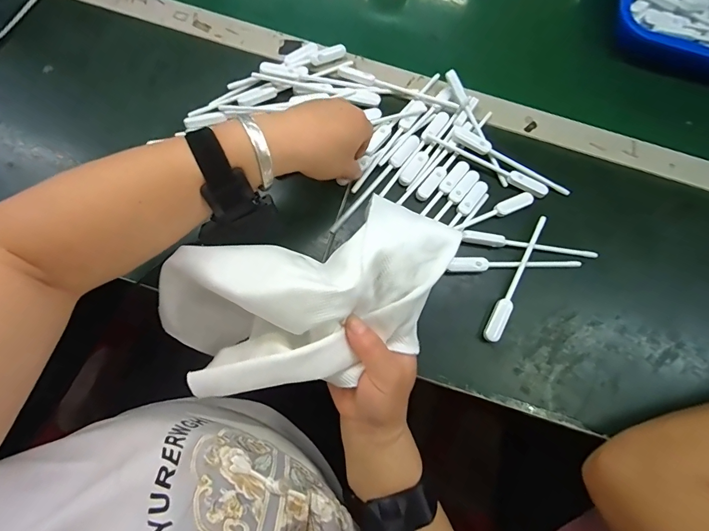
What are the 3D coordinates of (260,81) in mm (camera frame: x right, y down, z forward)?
(-107, -210, 428)

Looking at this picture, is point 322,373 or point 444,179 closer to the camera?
point 322,373

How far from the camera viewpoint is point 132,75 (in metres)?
0.424

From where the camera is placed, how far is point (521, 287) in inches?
15.50

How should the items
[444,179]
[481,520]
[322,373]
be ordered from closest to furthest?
[322,373] → [444,179] → [481,520]

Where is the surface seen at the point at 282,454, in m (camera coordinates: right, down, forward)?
(-0.063, 0.163, 0.332)

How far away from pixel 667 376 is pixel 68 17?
754 mm

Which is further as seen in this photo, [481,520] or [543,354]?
[481,520]

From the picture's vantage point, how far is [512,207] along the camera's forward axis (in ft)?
1.371

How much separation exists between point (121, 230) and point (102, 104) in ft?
0.839

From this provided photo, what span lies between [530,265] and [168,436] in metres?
0.358

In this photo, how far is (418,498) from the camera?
32.4 cm

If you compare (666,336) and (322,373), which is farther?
(666,336)

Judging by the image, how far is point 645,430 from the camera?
0.351 metres

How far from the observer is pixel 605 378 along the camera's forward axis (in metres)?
0.390

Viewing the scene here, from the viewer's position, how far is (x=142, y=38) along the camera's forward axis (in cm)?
42.7

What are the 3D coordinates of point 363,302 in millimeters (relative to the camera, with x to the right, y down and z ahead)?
(7, 29, 311)

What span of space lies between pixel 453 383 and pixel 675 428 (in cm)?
17.9

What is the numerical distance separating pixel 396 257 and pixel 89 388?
1.908 ft

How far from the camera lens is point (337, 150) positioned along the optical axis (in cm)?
32.2

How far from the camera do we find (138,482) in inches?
8.76

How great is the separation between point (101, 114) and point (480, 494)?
0.789m

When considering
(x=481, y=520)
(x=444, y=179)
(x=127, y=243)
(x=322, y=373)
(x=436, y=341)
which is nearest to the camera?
(x=127, y=243)
